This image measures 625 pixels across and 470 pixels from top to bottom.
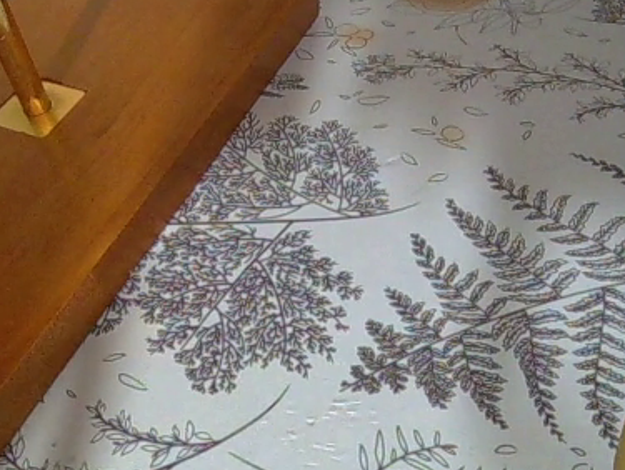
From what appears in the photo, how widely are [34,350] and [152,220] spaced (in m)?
0.05

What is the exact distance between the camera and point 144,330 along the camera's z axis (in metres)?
0.18

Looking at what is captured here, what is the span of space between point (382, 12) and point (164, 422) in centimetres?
19.0

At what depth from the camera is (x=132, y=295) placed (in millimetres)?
190

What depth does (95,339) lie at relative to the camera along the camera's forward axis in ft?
0.59

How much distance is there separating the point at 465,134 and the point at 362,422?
0.11 metres

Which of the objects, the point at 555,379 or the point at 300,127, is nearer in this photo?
the point at 555,379

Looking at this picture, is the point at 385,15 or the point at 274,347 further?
the point at 385,15

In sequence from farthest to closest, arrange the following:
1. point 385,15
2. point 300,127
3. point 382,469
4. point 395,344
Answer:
point 385,15
point 300,127
point 395,344
point 382,469

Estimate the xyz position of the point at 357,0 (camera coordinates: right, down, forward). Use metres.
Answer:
(0.019, -0.101, 0.279)

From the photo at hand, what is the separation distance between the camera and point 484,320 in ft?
0.59

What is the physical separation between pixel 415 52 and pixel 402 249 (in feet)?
0.32

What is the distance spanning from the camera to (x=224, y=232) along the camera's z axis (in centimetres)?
20.3

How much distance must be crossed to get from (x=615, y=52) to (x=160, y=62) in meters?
0.17

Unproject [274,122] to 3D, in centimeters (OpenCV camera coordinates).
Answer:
(-1.4, -4.1, 23.3)

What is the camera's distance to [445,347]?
0.575ft

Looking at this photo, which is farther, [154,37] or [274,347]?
[154,37]

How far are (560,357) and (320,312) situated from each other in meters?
0.06

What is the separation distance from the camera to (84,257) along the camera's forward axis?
17.8cm

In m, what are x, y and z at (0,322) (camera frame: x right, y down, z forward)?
(-0.082, 0.023, 0.166)

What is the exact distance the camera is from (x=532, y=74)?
0.24 m

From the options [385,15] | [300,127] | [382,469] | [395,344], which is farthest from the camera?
[385,15]

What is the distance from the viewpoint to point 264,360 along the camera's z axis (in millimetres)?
175
